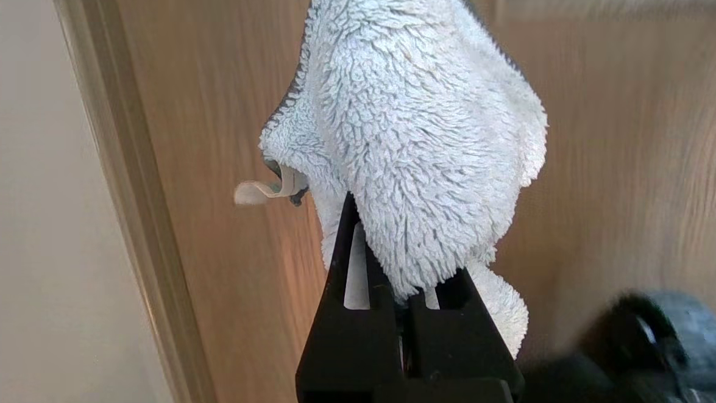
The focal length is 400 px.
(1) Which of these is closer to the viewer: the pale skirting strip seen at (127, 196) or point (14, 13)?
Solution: point (14, 13)
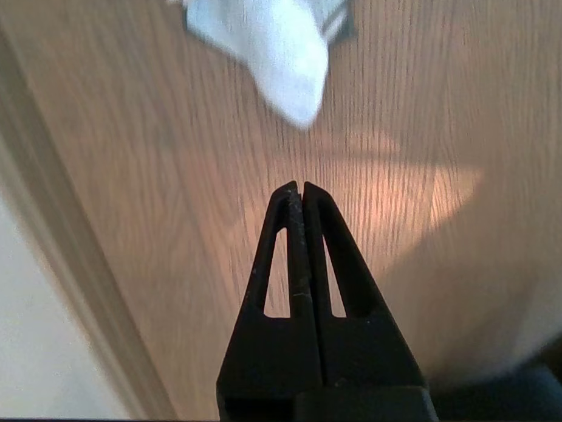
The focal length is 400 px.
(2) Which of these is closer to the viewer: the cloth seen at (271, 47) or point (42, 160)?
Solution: cloth seen at (271, 47)
